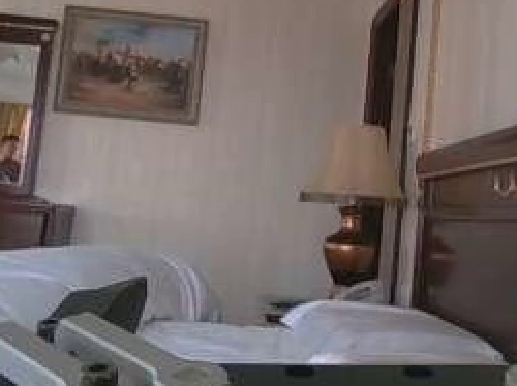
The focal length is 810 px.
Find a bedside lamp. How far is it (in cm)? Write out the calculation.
Location: (358, 174)
Edges: (333, 135), (372, 267)
Size in pixels = √((372 − 333)² + (267 − 135)²) = 138 px
Physical size ≈ 54.5 cm
Distance = focal length × physical size ÷ size in pixels = 810 × 54.5 ÷ 138 = 319.9 cm
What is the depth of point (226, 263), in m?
4.425
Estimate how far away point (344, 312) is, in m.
2.239
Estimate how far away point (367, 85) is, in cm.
459.6
